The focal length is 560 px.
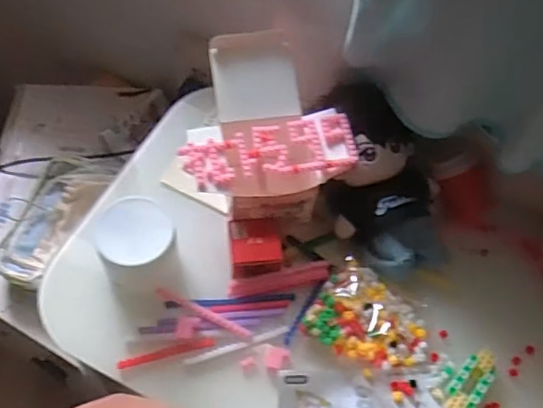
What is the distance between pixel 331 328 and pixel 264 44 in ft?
1.027

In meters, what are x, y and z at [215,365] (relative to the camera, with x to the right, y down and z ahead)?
(-0.056, 0.161, 0.553)

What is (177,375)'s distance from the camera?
548mm

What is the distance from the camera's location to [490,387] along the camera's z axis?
0.566m

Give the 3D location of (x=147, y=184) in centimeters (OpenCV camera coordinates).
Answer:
(-14.4, -2.2, 64.3)

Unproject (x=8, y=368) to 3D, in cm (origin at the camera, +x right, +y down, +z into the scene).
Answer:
(-63.0, 39.4, 133.1)

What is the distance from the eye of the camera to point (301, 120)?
583mm

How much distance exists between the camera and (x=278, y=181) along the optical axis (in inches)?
25.48

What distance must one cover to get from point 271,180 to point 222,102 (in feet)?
0.357

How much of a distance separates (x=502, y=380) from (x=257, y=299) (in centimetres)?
26.4

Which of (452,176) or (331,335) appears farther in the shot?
(452,176)

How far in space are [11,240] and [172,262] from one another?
0.296 metres

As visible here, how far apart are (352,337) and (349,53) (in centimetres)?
28.3

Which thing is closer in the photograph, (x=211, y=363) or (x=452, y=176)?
(x=211, y=363)

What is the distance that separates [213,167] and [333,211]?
142mm

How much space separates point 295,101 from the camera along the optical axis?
0.605 m

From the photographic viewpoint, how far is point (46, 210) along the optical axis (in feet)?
2.536

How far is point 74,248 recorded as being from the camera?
1.996 ft

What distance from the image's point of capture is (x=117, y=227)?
1.794 feet

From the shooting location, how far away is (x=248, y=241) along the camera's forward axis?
1.910 feet
